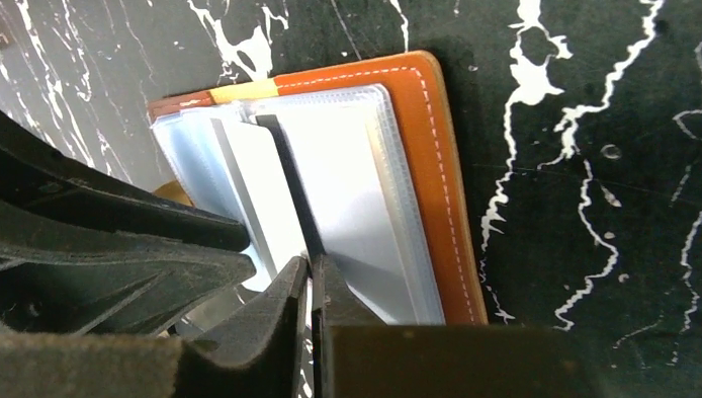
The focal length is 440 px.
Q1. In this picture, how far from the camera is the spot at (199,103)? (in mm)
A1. 168 millimeters

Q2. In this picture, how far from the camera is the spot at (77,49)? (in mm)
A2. 238 millimeters

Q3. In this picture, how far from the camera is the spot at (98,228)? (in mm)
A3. 165 millimeters

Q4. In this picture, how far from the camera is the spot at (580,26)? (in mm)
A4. 81 millimeters

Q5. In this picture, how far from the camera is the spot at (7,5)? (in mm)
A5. 279 millimeters

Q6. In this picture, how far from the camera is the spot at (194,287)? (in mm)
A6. 175 millimeters

